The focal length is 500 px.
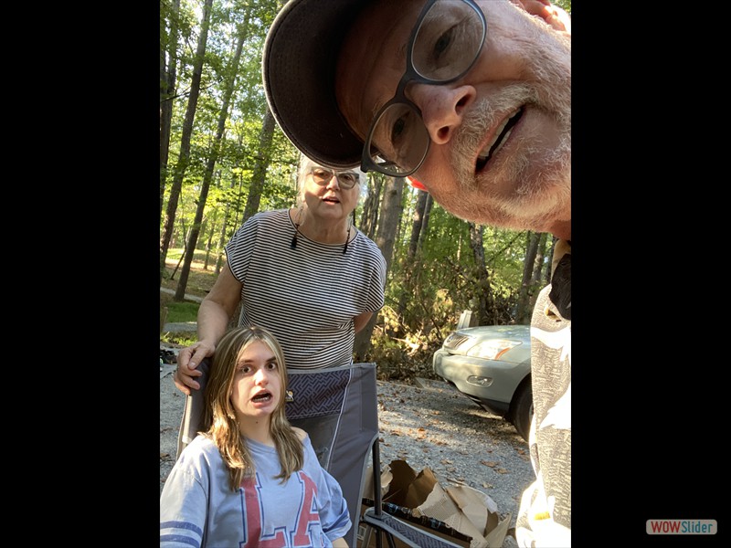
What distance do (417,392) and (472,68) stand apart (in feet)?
16.6

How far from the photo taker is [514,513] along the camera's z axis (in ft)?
9.82

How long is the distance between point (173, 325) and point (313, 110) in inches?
240

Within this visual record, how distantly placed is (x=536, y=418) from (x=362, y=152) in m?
0.58

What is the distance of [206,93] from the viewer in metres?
5.89

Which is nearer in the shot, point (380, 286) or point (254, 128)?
point (380, 286)

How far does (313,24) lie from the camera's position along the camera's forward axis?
2.84ft

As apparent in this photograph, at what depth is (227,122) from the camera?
6.17 meters

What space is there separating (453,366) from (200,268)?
15.0 m

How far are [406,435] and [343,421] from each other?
2.37 meters

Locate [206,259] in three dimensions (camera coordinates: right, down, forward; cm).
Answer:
(-533, -48, 1684)

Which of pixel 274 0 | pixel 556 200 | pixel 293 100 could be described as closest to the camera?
pixel 556 200

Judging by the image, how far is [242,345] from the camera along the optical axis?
1.35 metres

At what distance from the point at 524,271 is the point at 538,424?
589 cm

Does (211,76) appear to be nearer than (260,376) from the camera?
No

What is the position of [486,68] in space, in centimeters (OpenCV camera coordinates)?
(16, -28, 67)

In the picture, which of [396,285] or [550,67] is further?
[396,285]

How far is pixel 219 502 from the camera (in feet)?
3.93

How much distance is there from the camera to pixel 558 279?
2.01 ft

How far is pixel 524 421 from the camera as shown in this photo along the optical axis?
12.2 ft

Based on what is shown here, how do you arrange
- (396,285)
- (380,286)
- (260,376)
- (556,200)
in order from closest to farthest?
1. (556,200)
2. (260,376)
3. (380,286)
4. (396,285)

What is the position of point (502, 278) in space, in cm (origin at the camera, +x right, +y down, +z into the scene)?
(169, 5, 619)

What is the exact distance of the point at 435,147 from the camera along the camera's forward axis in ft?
2.31
